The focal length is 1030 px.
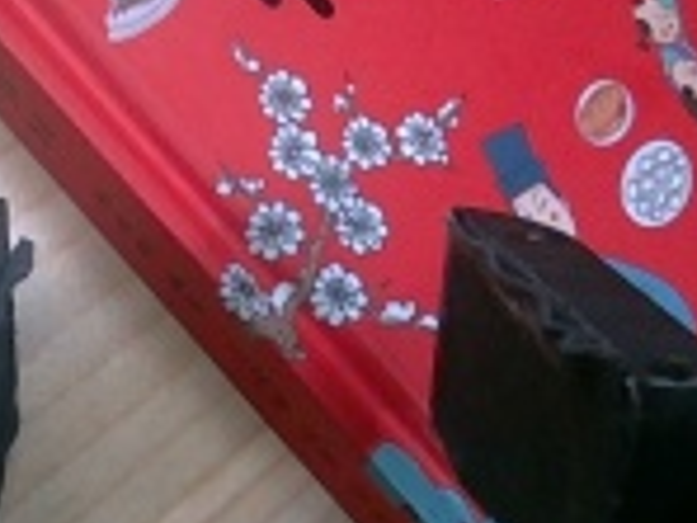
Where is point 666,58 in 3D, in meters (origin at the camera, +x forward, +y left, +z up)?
(0.165, -0.046, 0.030)

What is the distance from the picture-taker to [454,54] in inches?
5.58

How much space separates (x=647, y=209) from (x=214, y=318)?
0.066m

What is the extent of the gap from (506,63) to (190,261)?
0.058 m

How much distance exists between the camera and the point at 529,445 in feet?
0.278

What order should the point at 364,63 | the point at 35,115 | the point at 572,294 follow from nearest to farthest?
the point at 572,294 → the point at 35,115 → the point at 364,63

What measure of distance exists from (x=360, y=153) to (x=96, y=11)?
36 millimetres

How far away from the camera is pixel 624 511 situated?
74 mm

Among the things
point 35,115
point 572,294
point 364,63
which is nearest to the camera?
point 572,294

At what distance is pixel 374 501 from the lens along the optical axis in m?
0.117

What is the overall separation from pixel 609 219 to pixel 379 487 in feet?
0.160

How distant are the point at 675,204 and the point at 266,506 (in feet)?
0.245

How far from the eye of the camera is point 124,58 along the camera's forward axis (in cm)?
11.3

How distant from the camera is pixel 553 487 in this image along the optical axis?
0.266 ft

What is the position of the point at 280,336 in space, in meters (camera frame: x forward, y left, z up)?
(0.112, 0.008, -0.008)

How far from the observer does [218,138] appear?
11.7 cm

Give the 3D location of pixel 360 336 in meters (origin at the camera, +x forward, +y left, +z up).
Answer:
(0.118, -0.001, -0.008)

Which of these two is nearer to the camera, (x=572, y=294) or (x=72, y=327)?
(x=572, y=294)

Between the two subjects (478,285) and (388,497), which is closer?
(478,285)

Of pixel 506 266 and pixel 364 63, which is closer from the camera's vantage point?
pixel 506 266

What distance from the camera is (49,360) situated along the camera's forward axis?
0.354 feet

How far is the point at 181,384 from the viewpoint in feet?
0.380

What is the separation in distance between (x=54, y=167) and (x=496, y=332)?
55mm
